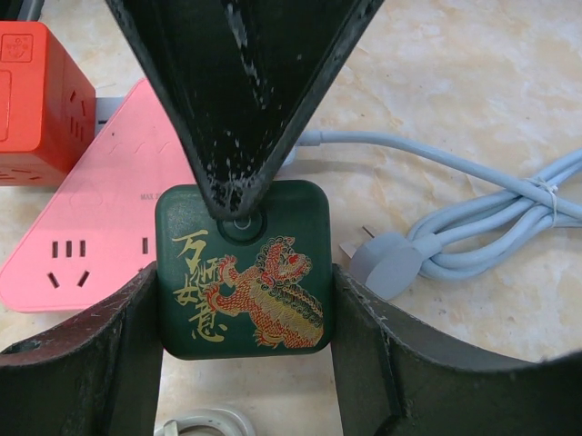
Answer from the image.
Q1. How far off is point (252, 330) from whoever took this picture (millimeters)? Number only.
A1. 121

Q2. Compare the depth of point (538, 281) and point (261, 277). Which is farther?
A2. point (538, 281)

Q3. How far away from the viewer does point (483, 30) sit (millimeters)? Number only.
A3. 344

